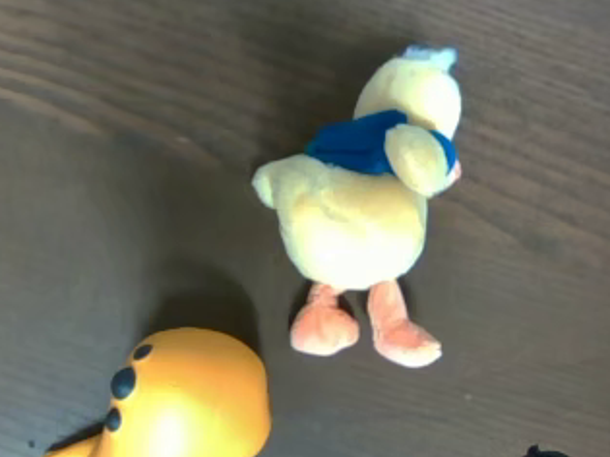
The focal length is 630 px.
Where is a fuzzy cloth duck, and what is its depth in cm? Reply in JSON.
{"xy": [347, 192], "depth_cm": 26.0}
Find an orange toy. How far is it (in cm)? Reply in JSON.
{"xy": [186, 425], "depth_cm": 24.2}
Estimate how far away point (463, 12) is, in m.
0.350
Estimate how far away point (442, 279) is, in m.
0.324
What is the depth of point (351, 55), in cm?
34.1
